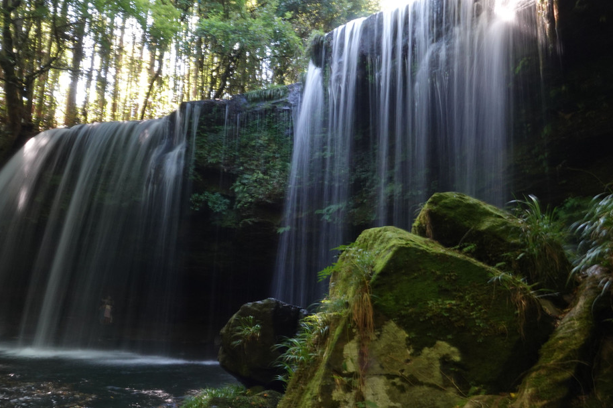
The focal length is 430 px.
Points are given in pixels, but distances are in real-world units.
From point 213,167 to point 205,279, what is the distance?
3172 mm

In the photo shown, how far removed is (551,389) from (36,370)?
860 centimetres

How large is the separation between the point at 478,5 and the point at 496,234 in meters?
5.99

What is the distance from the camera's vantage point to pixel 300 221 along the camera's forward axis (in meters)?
10.5

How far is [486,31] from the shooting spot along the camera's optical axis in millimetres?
8028

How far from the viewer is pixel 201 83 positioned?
1995cm

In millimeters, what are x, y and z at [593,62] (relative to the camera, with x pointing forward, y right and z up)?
(6977, 4520, 2230)

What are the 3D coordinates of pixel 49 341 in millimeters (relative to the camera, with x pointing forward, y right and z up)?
(11533, -6986, -3727)

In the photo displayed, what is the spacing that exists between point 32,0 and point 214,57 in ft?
22.7

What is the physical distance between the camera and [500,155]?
25.7 ft

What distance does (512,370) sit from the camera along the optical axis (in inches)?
113

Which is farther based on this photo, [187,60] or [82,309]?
[187,60]

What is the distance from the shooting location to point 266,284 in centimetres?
1184

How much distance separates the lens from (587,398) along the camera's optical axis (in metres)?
2.45

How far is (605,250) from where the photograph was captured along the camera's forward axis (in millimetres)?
3100

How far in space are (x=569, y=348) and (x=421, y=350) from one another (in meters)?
0.89

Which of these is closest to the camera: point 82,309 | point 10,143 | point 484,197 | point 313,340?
point 313,340

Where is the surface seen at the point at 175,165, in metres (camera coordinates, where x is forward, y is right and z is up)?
(11.53, -3.53, 1.02)

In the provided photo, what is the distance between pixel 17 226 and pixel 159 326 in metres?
5.14

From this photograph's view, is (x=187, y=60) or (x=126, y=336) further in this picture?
(x=187, y=60)

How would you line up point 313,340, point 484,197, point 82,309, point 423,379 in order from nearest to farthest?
point 423,379 < point 313,340 < point 484,197 < point 82,309

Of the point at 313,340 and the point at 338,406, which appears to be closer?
the point at 338,406

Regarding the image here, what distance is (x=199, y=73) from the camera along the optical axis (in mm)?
20198
